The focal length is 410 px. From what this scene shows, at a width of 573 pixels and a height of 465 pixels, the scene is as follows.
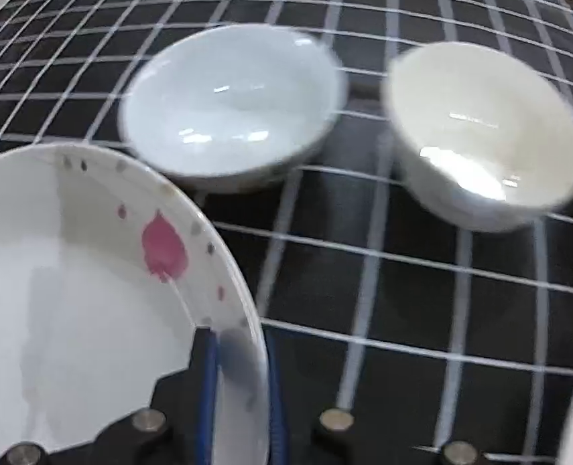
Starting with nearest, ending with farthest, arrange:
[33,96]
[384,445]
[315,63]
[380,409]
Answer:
[384,445], [380,409], [315,63], [33,96]

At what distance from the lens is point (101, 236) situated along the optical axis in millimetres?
145

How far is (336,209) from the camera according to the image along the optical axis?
0.225 metres

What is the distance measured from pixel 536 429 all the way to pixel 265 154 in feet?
0.689

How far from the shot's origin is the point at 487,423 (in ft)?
0.546

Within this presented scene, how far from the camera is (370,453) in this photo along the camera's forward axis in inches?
2.56

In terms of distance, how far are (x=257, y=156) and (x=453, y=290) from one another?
12.9 centimetres

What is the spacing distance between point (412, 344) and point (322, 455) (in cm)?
13.2

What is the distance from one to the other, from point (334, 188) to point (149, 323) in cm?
13.5

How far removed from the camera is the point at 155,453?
6.6cm

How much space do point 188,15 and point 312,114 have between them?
0.209 m

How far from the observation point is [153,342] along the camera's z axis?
0.433 feet

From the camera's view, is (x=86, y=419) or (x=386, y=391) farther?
(x=386, y=391)

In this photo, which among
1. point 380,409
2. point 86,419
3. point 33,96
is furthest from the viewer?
point 33,96

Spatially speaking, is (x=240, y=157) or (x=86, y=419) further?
(x=240, y=157)

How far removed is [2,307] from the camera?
140 mm

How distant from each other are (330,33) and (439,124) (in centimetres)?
13.4

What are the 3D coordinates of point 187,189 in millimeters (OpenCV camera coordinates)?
(-58, -25, 236)

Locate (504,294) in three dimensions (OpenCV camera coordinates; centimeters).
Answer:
(11.8, 3.2, 19.6)

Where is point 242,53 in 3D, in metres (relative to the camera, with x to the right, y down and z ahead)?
(-0.024, -0.107, 0.227)

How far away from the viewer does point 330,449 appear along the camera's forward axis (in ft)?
0.228

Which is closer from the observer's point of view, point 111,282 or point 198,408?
point 198,408

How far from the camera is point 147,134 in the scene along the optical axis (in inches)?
7.99
